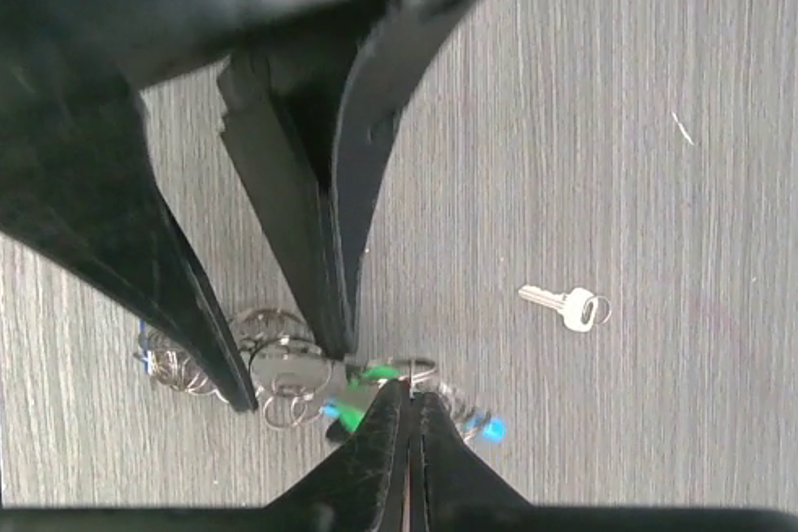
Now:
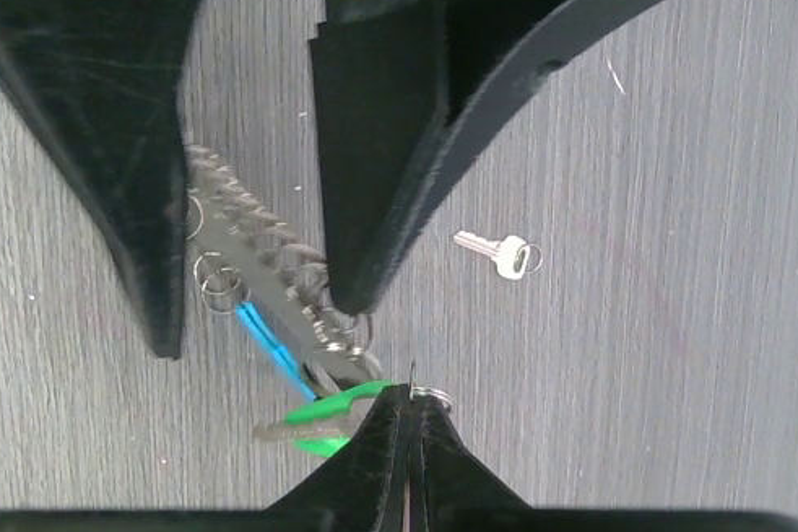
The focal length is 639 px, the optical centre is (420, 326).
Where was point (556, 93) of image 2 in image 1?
[619, 148]
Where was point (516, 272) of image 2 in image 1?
[583, 324]
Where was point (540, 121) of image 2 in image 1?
[603, 175]
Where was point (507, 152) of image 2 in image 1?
[571, 207]
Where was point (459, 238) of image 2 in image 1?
[523, 292]
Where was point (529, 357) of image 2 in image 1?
[601, 409]
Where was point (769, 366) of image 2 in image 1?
out of view
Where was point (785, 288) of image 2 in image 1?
out of view
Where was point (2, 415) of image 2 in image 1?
[106, 458]
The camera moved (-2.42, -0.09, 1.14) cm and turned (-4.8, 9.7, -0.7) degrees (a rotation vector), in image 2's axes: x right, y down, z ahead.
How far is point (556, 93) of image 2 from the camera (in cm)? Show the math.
Same point in image 1: (619, 148)
Lens distortion: small
Corrected for the turn = (619, 148) rotated by (4.8, -9.7, 0.7) degrees = (511, 98)
Disparity in x = 511 - 556 = -45 px
Pixels from centre = 511 - 420 = 91 px
Depth = (focal length · move right - pixels from centre · move ahead) / disparity = (639 · (-2.42) - 91 · 1.14) / (-45) = (-1546.38 - 103.74) / (-45) = -1650.12 / (-45) = 36.7 cm
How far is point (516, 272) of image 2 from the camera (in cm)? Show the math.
Same point in image 1: (583, 324)
Lens distortion: small
Corrected for the turn = (583, 324) rotated by (4.8, -9.7, 0.7) degrees = (472, 272)
Disparity in x = 472 - 516 = -44 px
Pixels from centre = 472 - 420 = 52 px
Depth = (focal length · move right - pixels from centre · move ahead) / disparity = (639 · (-2.42) - 52 · 1.14) / (-44) = (-1546.38 - 59.28) / (-44) = -1605.66 / (-44) = 36.5 cm
